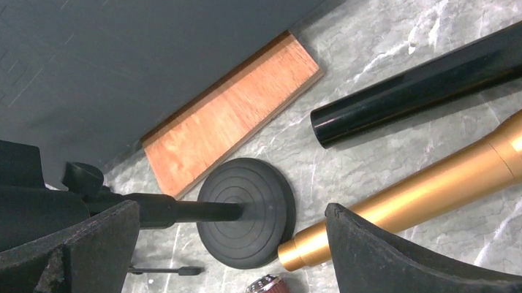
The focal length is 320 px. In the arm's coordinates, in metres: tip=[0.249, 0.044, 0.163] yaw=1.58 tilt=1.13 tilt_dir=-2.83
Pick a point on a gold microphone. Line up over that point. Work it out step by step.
Gold microphone: pixel (503, 161)
Where the gripper would land: (332, 214)
Error right in the picture ≈ 0.117 m
Error up in the picture ≈ 0.029 m
Picture right, in the arm's axes = (cos(yaw), sin(yaw)) = (cos(1.58), sin(1.58)) = (-0.009, 1.000)
Picture up, in the arm's axes = (-sin(yaw), cos(yaw)) = (-1.000, -0.009)
Move = error right × picture right + error up × picture up = 0.117 × (-0.009, 1.000) + 0.029 × (-1.000, -0.009) = (-0.030, 0.117) m
Target = tip + move = (0.249, 0.044) + (-0.030, 0.117) = (0.219, 0.161) m
Distance to move = √((-0.030)² + 0.117²) = 0.121 m
Lined up to begin with (within 0.02 m)? 0.121 ≥ 0.02, so no
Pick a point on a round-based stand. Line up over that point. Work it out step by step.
Round-based stand: pixel (247, 183)
Where the gripper would land: (332, 214)
Error right in the picture ≈ -0.076 m
Error up in the picture ≈ 0.031 m
Picture right, in the arm's axes = (cos(yaw), sin(yaw)) = (cos(1.58), sin(1.58)) = (-0.009, 1.000)
Picture up, in the arm's axes = (-sin(yaw), cos(yaw)) = (-1.000, -0.009)
Move = error right × picture right + error up × picture up = -0.076 × (-0.009, 1.000) + 0.031 × (-1.000, -0.009) = (-0.030, -0.076) m
Target = tip + move = (0.249, 0.044) + (-0.030, -0.076) = (0.219, -0.032) m
Distance to move = √((-0.030)² + (-0.076)²) = 0.082 m
Lined up to begin with (within 0.02 m)? 0.082 ≥ 0.02, so no
